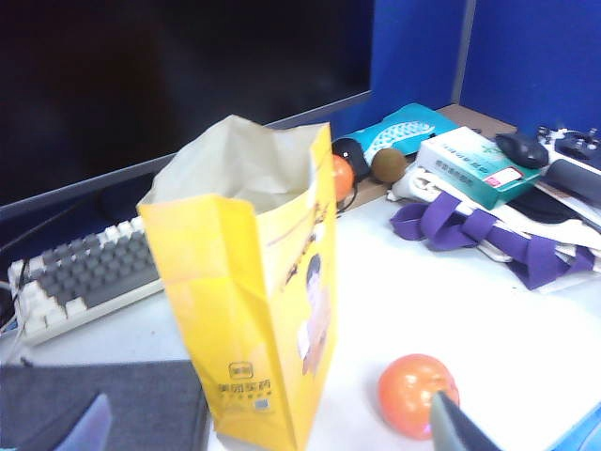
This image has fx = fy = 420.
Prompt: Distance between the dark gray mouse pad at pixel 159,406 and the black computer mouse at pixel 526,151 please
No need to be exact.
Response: about 59 cm

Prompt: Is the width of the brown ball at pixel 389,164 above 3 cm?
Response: yes

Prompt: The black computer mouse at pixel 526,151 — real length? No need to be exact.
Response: about 7 cm

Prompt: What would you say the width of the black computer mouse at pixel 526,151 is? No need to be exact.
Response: about 5 cm

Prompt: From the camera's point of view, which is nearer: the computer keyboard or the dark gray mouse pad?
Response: the dark gray mouse pad

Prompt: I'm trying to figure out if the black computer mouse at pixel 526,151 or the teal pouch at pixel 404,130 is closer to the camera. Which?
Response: the black computer mouse

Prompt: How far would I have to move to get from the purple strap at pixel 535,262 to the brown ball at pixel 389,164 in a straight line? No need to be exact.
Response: about 26 cm

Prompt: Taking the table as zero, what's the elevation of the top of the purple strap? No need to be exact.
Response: about 6 cm

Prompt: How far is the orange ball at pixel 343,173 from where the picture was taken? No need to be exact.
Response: about 68 cm

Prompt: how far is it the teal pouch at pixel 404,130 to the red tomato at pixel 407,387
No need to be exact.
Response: about 53 cm

